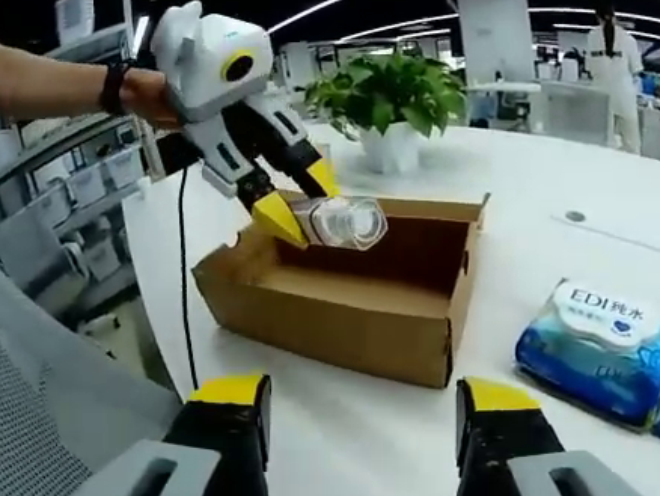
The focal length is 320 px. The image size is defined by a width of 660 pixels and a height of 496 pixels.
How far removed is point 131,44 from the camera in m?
1.486

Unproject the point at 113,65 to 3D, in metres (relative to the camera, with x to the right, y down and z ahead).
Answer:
(-0.216, -0.170, 0.218)

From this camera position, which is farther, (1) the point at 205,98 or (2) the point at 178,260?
(2) the point at 178,260

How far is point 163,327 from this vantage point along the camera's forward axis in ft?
1.336

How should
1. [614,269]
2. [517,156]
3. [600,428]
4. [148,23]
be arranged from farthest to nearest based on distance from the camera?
[148,23]
[517,156]
[614,269]
[600,428]

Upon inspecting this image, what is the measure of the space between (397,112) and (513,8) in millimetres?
5214

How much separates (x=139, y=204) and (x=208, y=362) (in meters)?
1.007

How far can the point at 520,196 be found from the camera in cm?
52.9

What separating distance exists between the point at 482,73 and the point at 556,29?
2037 millimetres

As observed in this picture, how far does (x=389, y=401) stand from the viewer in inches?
10.02

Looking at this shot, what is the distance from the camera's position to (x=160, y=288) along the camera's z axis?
503 millimetres

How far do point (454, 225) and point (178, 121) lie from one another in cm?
28.7

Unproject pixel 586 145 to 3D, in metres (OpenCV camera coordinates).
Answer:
(0.819, -0.325, 0.739)

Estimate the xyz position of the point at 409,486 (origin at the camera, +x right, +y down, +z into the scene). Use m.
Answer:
(0.053, 0.178, 0.182)

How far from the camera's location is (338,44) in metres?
4.979

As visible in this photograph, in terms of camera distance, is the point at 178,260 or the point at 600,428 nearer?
the point at 600,428

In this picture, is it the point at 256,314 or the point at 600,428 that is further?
the point at 256,314

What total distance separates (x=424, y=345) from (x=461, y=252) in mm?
145

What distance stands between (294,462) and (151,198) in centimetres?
118.2

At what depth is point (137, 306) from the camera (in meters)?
1.970

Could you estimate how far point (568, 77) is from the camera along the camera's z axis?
3461 mm

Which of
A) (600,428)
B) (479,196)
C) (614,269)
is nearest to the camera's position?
(600,428)

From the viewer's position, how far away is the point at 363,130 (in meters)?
0.731
